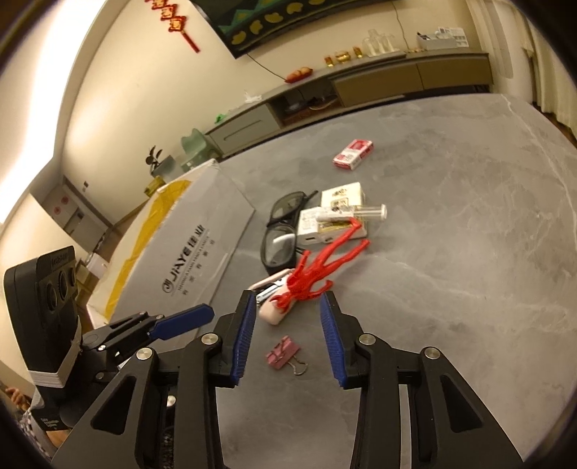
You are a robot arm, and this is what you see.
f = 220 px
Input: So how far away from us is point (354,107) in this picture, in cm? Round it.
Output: Depth: 117 cm.
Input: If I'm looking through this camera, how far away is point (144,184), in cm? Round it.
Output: Depth: 262 cm.
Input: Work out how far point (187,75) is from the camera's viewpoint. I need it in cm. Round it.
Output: 140 cm from the camera.
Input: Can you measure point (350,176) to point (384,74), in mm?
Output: Close to 1157 mm.
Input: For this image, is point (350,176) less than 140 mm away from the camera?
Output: no
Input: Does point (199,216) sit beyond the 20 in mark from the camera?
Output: no
